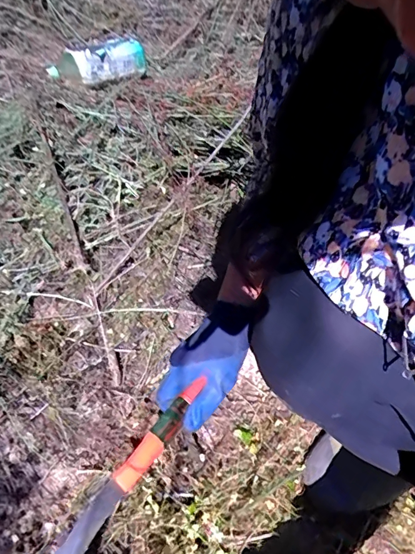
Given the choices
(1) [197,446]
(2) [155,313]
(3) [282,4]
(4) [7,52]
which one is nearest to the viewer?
(3) [282,4]

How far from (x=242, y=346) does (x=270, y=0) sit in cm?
112.0

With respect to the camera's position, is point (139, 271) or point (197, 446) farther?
point (139, 271)

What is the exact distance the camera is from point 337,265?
262mm

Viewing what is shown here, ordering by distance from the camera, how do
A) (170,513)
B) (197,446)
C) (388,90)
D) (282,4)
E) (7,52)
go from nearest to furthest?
(388,90) < (282,4) < (170,513) < (197,446) < (7,52)

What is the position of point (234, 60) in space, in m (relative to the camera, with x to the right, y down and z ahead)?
(0.065, -0.513, 1.003)

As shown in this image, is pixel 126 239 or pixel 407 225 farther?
pixel 126 239

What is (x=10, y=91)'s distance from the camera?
88.6cm

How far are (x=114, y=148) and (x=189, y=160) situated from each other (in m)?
0.132

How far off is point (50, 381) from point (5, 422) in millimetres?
66

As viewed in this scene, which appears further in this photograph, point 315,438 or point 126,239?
point 126,239

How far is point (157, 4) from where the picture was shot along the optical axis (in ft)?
3.823

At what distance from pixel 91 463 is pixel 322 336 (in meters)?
0.343

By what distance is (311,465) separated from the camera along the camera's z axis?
0.516 metres

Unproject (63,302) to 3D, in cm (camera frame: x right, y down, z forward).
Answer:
(-21.5, 3.9, 63.0)

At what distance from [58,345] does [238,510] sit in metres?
0.310

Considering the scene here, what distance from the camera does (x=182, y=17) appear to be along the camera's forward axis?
115.0 centimetres

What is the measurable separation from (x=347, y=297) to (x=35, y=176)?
0.588 meters

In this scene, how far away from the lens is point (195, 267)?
2.273ft

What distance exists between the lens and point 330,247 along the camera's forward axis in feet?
0.847

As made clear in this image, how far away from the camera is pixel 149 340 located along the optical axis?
598 mm

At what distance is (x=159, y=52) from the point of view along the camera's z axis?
109.5 cm

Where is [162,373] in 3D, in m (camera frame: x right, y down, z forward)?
(-0.063, 0.137, 0.598)
